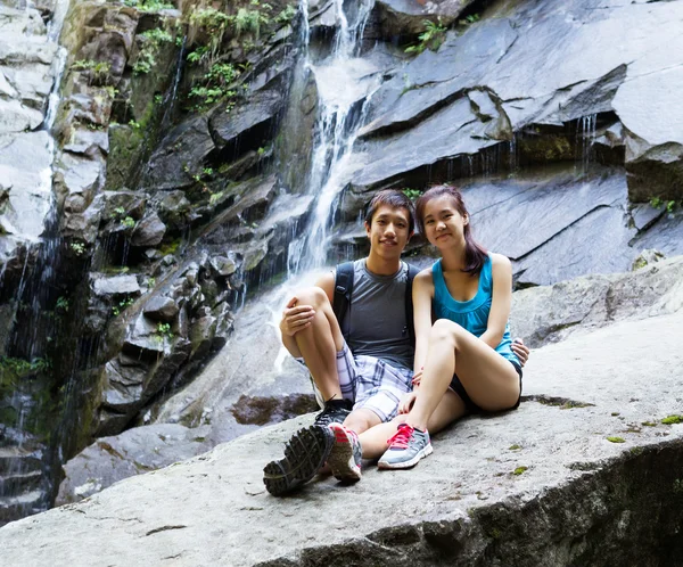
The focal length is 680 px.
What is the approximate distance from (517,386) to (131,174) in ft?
36.7

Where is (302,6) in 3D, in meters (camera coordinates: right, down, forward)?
(-0.84, -5.92, 14.55)

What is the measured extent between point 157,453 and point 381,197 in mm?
5064

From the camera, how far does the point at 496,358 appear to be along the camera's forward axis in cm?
305

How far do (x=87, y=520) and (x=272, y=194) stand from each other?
9.91m

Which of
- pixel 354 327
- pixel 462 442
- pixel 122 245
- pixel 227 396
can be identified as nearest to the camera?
pixel 462 442

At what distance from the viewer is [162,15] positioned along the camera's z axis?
567 inches

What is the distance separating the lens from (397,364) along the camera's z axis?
11.4 feet

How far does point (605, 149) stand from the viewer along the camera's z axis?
9.52 metres

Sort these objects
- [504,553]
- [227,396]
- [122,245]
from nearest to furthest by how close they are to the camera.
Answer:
[504,553] → [227,396] → [122,245]

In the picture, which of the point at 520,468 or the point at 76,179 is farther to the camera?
the point at 76,179

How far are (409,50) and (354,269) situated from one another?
10.9 m

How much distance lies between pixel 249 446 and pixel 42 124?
1094 cm

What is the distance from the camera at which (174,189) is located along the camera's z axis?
12797 millimetres

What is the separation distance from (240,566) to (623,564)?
1421 millimetres

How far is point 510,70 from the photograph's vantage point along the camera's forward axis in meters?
11.3

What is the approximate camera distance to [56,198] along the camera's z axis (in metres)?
11.3

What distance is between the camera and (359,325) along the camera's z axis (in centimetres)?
358

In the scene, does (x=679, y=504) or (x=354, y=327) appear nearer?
(x=679, y=504)

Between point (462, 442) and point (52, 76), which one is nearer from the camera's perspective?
point (462, 442)

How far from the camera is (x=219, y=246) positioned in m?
11.8

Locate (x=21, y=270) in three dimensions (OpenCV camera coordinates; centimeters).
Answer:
(-507, -21, 1077)

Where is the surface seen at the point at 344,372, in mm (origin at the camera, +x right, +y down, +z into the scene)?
(14, 439, 3344)
